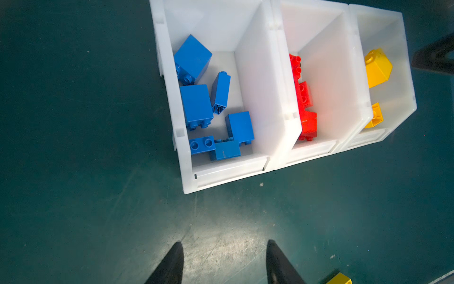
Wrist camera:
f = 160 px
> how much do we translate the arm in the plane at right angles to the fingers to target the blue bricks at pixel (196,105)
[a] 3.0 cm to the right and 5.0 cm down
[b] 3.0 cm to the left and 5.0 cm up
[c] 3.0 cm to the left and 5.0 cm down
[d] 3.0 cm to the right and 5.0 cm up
b
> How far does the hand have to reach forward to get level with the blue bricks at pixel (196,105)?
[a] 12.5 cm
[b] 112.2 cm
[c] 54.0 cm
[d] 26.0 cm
a
